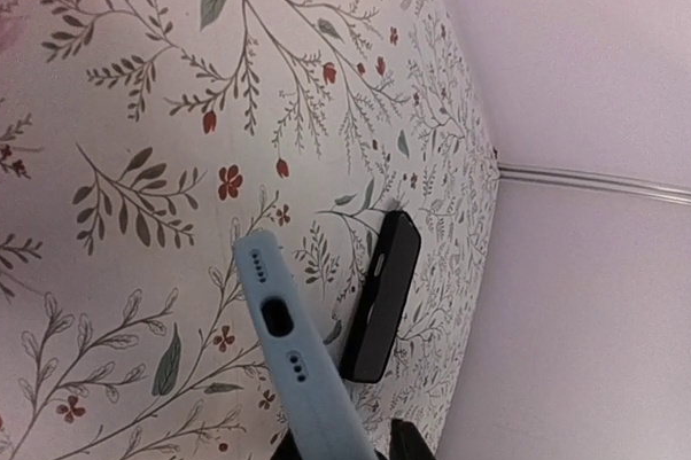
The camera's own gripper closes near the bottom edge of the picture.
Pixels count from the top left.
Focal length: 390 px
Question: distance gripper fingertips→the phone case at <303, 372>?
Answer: roughly 3.3 centimeters

